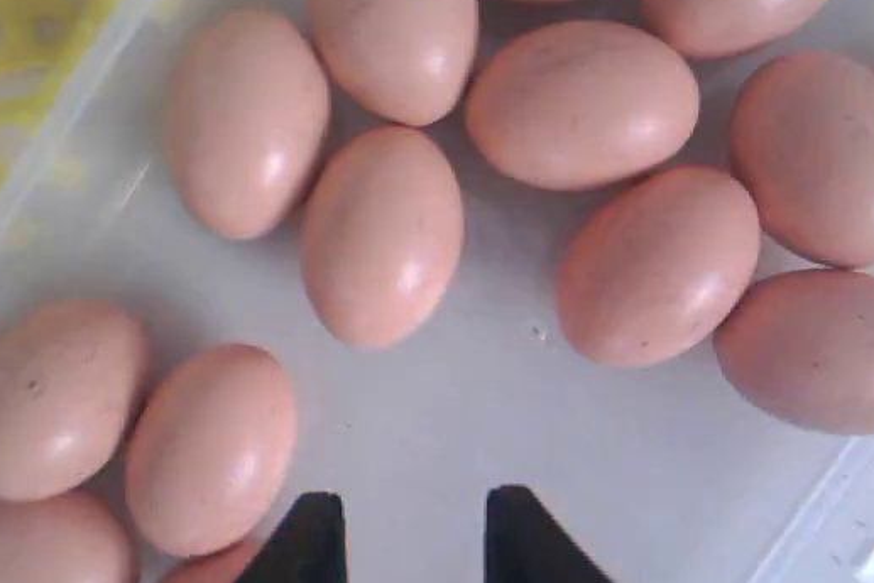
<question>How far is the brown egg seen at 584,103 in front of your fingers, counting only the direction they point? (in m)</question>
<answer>About 0.105 m, forward only.</answer>
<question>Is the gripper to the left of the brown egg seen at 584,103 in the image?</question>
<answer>yes</answer>
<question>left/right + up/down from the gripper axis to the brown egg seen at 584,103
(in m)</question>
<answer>The gripper should go 0.043 m to the right and 0.052 m up.</answer>
